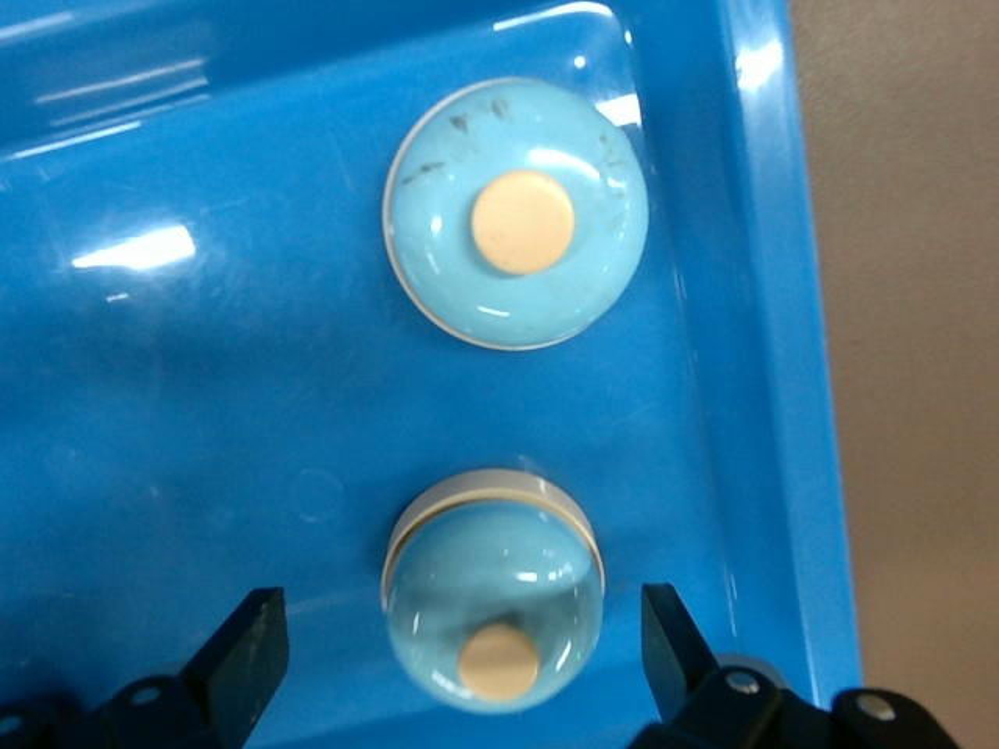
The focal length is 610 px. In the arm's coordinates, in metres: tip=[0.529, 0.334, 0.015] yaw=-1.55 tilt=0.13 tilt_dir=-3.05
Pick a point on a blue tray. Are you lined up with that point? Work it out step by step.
Blue tray: at (230, 397)
Going straight down, the gripper lands at: (463, 596)
Offset right in the image: about -0.064 m
Offset up in the image: about 0.052 m
Image right, in the arm's axes = (cos(yaw), sin(yaw)) = (cos(-1.55), sin(-1.55)) = (0.021, -1.000)
Image up, in the arm's axes = (-sin(yaw), cos(yaw)) = (1.000, 0.021)
Move = offset right * image right + offset up * image up = -0.064 * (0.021, -1.000) + 0.052 * (1.000, 0.021) = (0.051, 0.065) m
Target = tip + move = (0.529, 0.334) + (0.051, 0.065) = (0.580, 0.399) m
Length of the move = sqrt(0.051^2 + 0.065^2) = 0.083 m
Lined up (within 0.02 m)? 0.083 >= 0.02, so no
